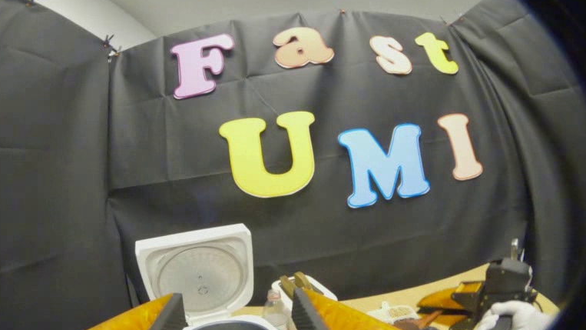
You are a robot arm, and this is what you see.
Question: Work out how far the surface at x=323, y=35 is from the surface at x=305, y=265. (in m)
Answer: Roughly 1.119m in a straight line.

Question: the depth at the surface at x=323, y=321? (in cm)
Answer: 10.3cm or so.

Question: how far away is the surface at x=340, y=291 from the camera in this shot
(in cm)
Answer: It's roughly 87.3cm from the lens.

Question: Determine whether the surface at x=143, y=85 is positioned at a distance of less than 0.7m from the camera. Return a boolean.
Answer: False

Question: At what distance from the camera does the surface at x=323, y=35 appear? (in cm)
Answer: I'd say 99.3cm.

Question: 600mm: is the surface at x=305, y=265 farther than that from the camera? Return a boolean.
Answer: True

